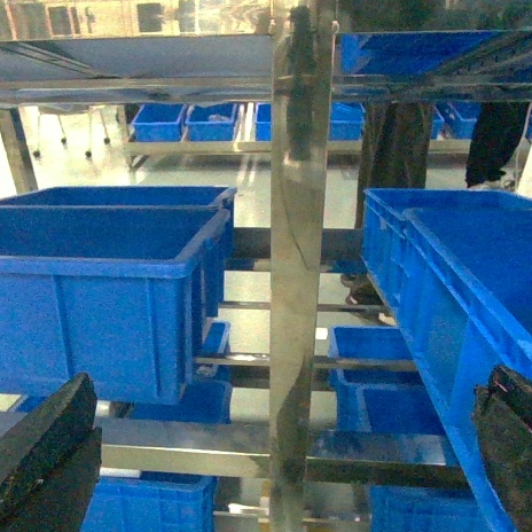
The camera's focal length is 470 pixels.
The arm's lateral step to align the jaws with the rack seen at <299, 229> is 2.9 centimeters right.
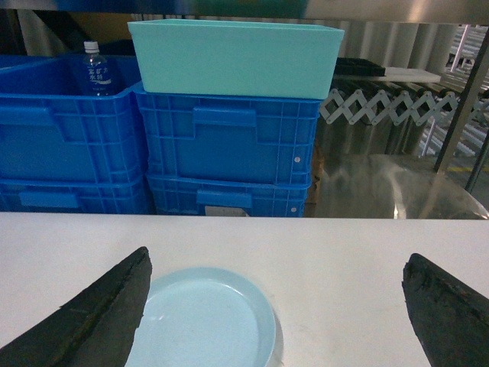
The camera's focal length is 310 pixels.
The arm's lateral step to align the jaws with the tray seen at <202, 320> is 6.6 centimeters left.
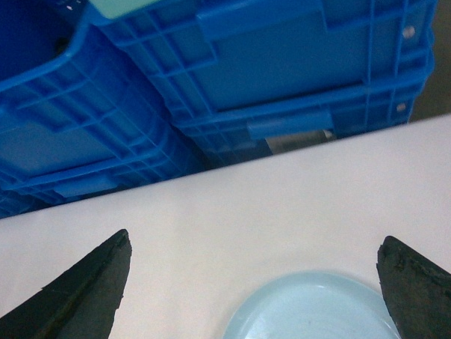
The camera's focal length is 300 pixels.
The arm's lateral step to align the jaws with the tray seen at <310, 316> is 7.0 centimeters right.
